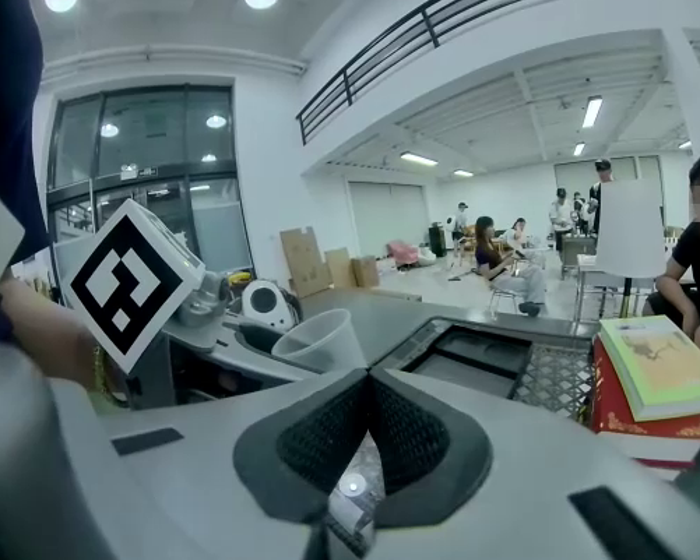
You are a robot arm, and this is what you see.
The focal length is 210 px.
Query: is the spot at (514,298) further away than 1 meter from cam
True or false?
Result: True.
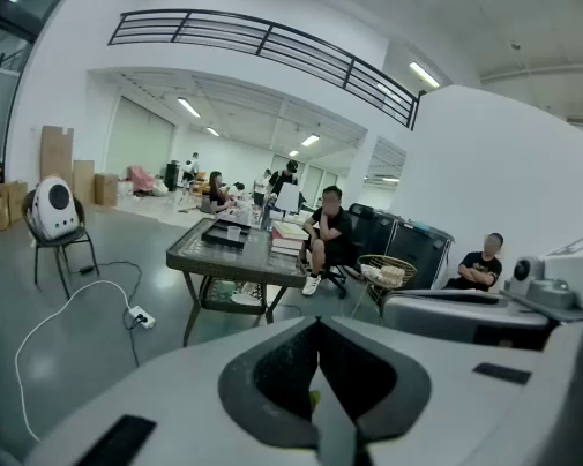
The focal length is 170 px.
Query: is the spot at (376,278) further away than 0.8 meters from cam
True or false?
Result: True.
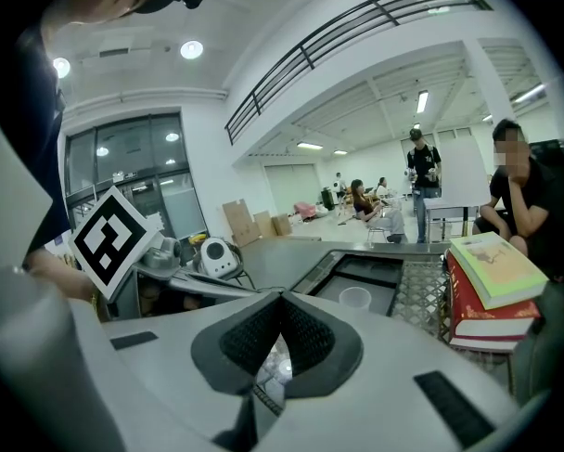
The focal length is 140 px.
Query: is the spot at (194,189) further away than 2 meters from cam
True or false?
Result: True.
